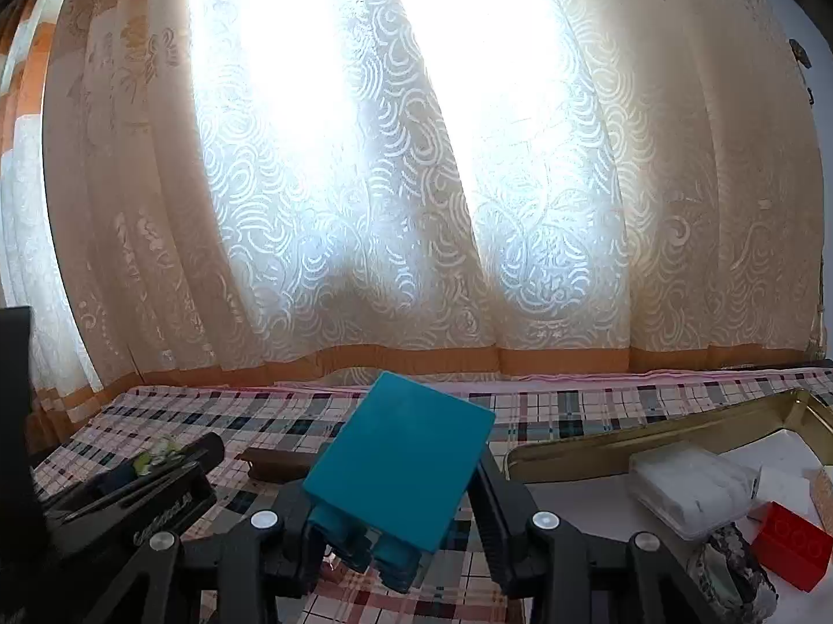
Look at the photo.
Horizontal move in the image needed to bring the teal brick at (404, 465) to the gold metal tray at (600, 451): right.
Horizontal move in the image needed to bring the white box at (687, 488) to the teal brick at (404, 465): left.
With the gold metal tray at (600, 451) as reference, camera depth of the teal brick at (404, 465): closer.
